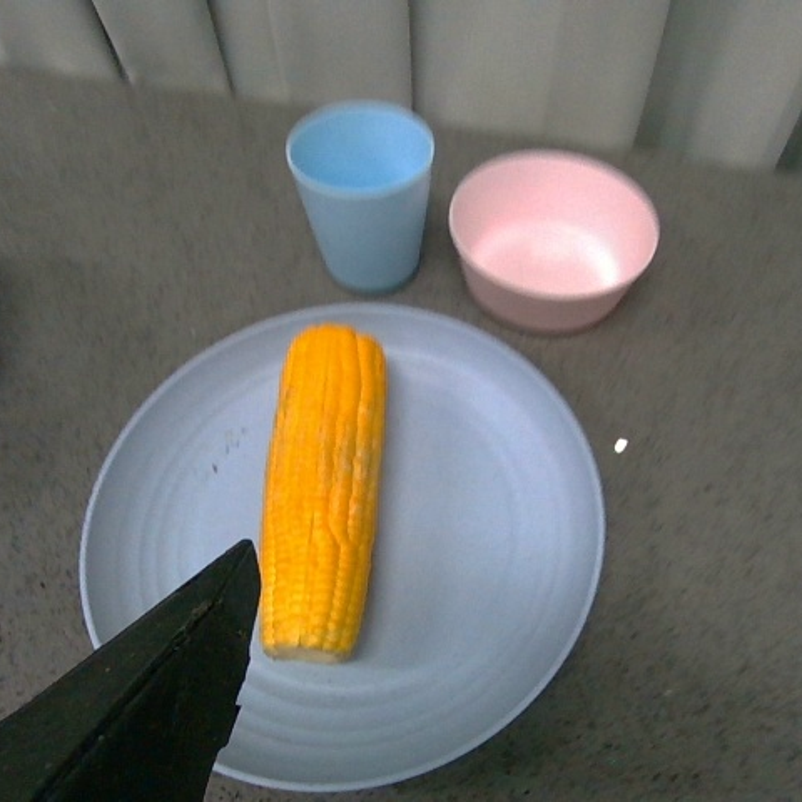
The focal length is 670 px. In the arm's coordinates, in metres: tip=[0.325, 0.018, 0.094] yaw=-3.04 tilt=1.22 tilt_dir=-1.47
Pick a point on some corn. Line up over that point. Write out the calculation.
Corn: at (323, 468)
Going straight down, the gripper lands at: (472, 798)
Gap right in the image ≈ -0.065 m
Gap up in the image ≈ 0.110 m
Image right, in the arm's axes = (cos(yaw), sin(yaw)) = (cos(-3.04), sin(-3.04)) = (-0.995, -0.101)
Image up, in the arm's axes = (-sin(yaw), cos(yaw)) = (0.101, -0.995)
Move = gap right × image right + gap up × image up = -0.065 × (-0.995, -0.101) + 0.110 × (0.101, -0.995) = (0.076, -0.103) m
Goal = tip + move = (0.325, 0.018) + (0.076, -0.103) = (0.401, -0.085) m
Length of the move = √(0.076² + (-0.103)²) = 0.128 m
Lined up to begin with (within 0.02 m)? 0.128 ≥ 0.02, so no
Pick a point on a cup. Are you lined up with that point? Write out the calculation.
Cup: at (360, 154)
Going straight down, the gripper lands at: (472, 798)
Gap right in the image ≈ -0.071 m
Gap up in the image ≈ 0.313 m
Image right, in the arm's axes = (cos(yaw), sin(yaw)) = (cos(-3.04), sin(-3.04)) = (-0.995, -0.101)
Image up, in the arm's axes = (-sin(yaw), cos(yaw)) = (0.101, -0.995)
Move = gap right × image right + gap up × image up = -0.071 × (-0.995, -0.101) + 0.313 × (0.101, -0.995) = (0.102, -0.304) m
Goal = tip + move = (0.325, 0.018) + (0.102, -0.304) = (0.427, -0.286) m
Length of the move = √(0.102² + (-0.304)²) = 0.321 m
Lined up (within 0.02 m)? 0.321 ≥ 0.02, so no
